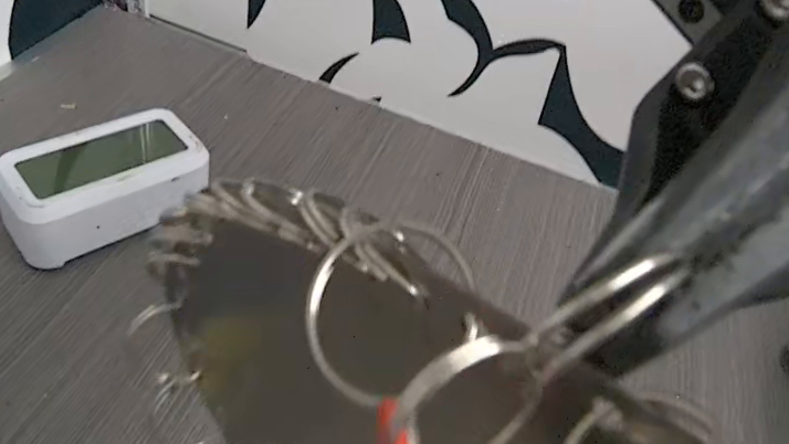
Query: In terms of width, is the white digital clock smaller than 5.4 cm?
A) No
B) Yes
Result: A) No
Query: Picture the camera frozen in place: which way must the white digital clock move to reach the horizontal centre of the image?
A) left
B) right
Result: B) right
